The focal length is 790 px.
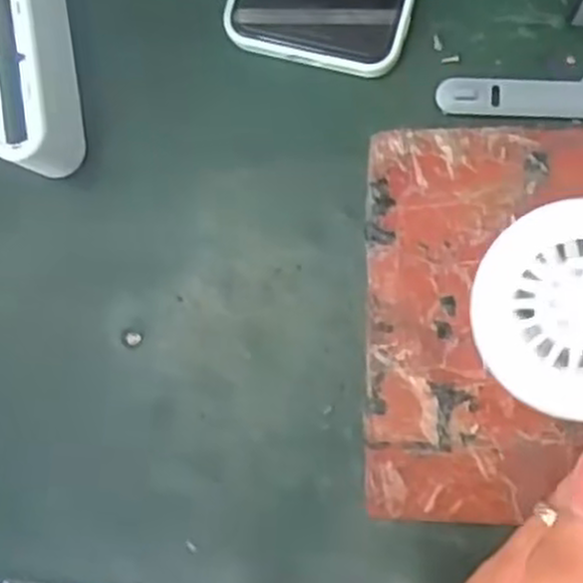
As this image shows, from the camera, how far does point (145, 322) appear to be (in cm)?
31.5

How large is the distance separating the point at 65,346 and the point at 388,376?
130mm

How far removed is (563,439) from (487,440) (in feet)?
0.077

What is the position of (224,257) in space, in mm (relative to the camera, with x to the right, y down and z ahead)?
(-26, -14, 312)

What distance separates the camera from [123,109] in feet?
1.059

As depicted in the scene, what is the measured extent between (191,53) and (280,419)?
5.88 inches

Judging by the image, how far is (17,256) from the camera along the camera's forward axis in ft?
1.065

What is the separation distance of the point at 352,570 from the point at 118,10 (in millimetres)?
238

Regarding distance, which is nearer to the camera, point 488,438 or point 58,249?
point 488,438

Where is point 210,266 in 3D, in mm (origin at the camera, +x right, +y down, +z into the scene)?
(-32, -10, 313)

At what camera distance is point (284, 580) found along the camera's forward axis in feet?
0.977

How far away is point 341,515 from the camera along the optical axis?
0.978 feet

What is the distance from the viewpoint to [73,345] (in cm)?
31.3

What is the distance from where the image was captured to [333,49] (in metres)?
0.311

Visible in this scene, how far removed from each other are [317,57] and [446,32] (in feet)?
0.177

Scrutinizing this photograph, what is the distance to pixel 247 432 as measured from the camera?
0.307 m

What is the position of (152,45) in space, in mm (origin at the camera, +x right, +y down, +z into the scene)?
(-57, -101, 320)

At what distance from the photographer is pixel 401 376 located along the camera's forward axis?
0.262 metres

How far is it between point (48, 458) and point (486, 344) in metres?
0.182

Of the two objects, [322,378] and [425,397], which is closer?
[425,397]

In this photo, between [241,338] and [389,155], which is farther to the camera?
[241,338]
